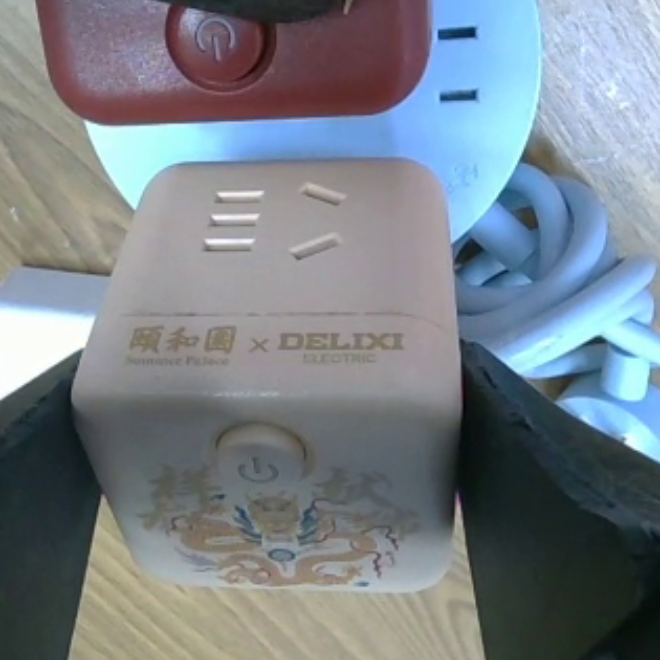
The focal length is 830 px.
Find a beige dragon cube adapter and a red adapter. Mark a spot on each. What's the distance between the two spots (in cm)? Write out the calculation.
Beige dragon cube adapter: at (267, 390), depth ≈ 11.2 cm
Red adapter: at (130, 59), depth ≈ 11.7 cm
Difference in the image plane ≈ 5.0 cm
Depth difference = 11.7 - 11.2 = 0.5 cm
Distance = √(difference in the image plane² + depth difference²) = √(5.0² + 0.5²) = 5.0 cm
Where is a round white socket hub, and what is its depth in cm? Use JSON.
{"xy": [466, 118], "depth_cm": 16.2}
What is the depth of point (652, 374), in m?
0.235
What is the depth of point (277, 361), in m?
0.114
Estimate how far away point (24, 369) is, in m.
0.215
